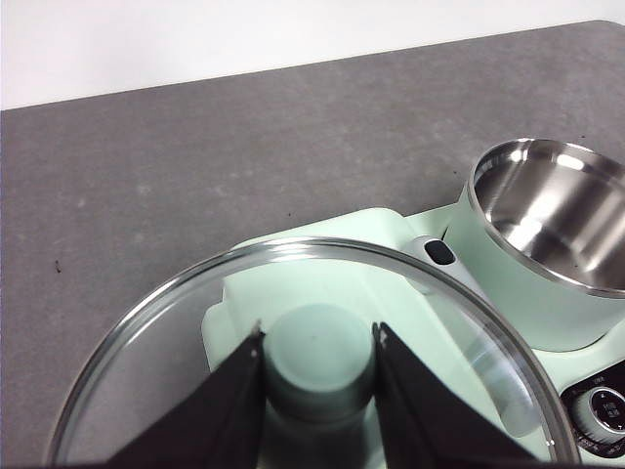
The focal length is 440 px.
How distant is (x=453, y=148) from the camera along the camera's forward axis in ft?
1.95

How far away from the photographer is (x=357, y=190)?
1.735 ft

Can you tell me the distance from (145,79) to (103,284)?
332mm

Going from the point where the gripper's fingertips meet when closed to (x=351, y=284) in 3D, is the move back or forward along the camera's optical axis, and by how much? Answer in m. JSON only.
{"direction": "forward", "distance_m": 0.075}

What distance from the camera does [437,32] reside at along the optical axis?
767 millimetres

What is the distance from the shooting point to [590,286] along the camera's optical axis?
11.50 inches

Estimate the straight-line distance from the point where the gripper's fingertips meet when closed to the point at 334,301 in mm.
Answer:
74

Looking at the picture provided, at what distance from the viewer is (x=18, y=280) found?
1.358 ft

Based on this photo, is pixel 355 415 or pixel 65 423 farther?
pixel 65 423

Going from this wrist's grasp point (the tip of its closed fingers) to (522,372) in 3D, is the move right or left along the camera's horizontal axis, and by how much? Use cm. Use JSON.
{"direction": "right", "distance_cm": 7.2}

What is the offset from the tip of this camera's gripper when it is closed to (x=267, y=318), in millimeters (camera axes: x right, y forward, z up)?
(-24, 67, -6)

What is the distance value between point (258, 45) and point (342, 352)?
62.7 centimetres

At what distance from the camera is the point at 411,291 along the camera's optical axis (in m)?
0.19

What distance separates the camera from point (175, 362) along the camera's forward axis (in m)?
0.17

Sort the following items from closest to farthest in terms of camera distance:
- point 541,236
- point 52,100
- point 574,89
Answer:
point 541,236, point 52,100, point 574,89

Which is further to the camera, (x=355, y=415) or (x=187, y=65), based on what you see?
(x=187, y=65)

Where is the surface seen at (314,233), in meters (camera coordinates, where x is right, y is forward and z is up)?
(-0.004, 0.369, 0.002)

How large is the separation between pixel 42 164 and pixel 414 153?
1.475ft

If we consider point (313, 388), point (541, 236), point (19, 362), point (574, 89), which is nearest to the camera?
point (313, 388)

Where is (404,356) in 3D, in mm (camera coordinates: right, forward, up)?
(19, 99, -27)

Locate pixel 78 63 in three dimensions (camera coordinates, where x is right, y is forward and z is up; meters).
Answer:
(-0.308, 0.569, 0.218)

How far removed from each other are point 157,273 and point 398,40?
22.14 inches

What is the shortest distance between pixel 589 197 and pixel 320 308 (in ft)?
1.16

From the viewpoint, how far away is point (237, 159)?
550 mm

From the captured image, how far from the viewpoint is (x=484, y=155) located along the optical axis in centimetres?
35.2

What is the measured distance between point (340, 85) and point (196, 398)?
64.7 cm

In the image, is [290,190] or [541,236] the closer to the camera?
[541,236]
